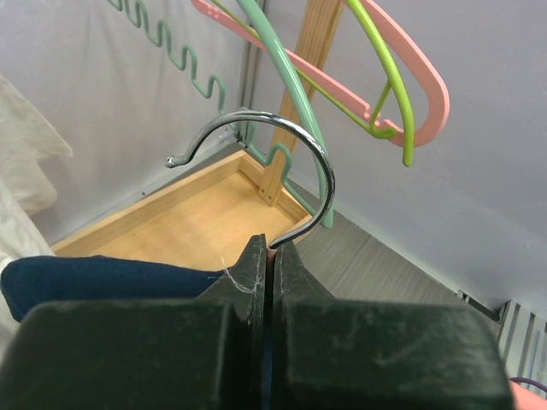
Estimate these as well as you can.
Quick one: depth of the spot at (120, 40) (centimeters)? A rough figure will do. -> 49 cm.
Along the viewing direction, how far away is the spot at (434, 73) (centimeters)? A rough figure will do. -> I'd say 28 cm.
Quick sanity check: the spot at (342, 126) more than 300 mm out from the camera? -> Yes
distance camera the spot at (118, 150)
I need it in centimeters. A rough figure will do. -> It's roughly 61 cm from the lens.
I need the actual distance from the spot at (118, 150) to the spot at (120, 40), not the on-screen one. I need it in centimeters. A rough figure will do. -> approx 20 cm
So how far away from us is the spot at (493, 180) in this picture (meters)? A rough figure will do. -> About 0.57 m.
